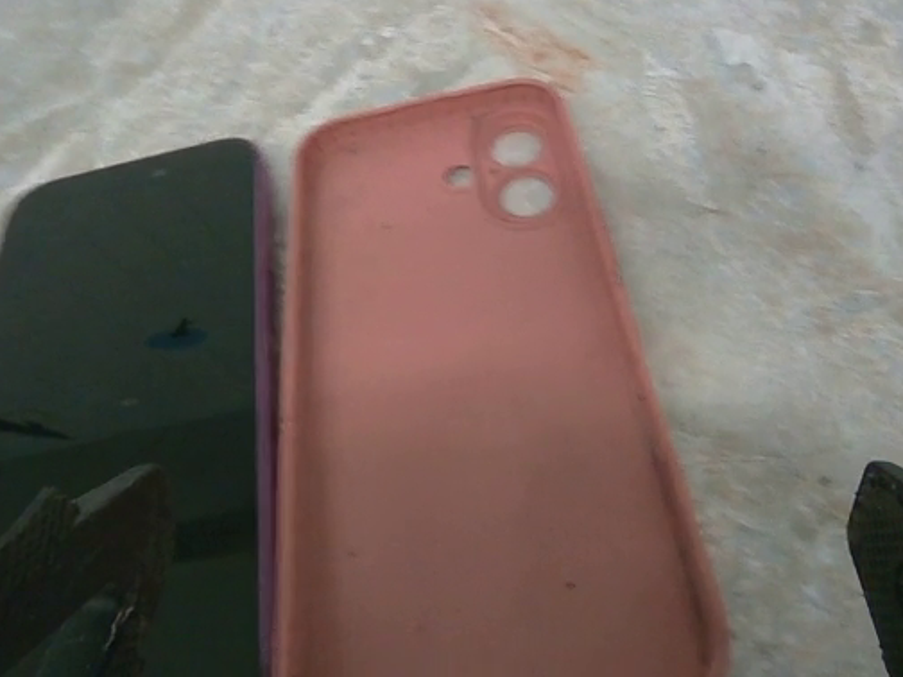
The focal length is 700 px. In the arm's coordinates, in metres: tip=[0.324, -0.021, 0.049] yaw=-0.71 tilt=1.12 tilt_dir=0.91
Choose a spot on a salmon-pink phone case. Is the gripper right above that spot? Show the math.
Salmon-pink phone case: pixel (488, 514)
Where the gripper would land: (537, 578)
Error right in the image: about -0.009 m
Error up in the image: about 0.012 m
Image right, in the arm's axes = (cos(yaw), sin(yaw)) = (cos(-0.71), sin(-0.71)) = (0.758, -0.652)
Image up, in the arm's axes = (-sin(yaw), cos(yaw)) = (0.652, 0.758)
Move = error right * image right + error up * image up = -0.009 * (0.758, -0.652) + 0.012 * (0.652, 0.758) = (0.001, 0.015) m
Target = tip + move = (0.324, -0.021) + (0.001, 0.015) = (0.325, -0.006) m
Length of the move = sqrt(0.001^2 + 0.015^2) = 0.015 m
Lined up (within 0.02 m)? 0.015 < 0.02, so yes
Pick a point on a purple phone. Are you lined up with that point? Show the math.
Purple phone: pixel (122, 355)
Where the gripper would land: (537, 578)
Error right in the image: about -0.089 m
Error up in the image: about 0.046 m
Image right, in the arm's axes = (cos(yaw), sin(yaw)) = (cos(-0.71), sin(-0.71)) = (0.758, -0.652)
Image up, in the arm's axes = (-sin(yaw), cos(yaw)) = (0.652, 0.758)
Move = error right * image right + error up * image up = -0.089 * (0.758, -0.652) + 0.046 * (0.652, 0.758) = (-0.037, 0.093) m
Target = tip + move = (0.324, -0.021) + (-0.037, 0.093) = (0.287, 0.072) m
Length of the move = sqrt((-0.037)^2 + 0.093^2) = 0.100 m
Lined up (within 0.02 m)? 0.100 >= 0.02, so no
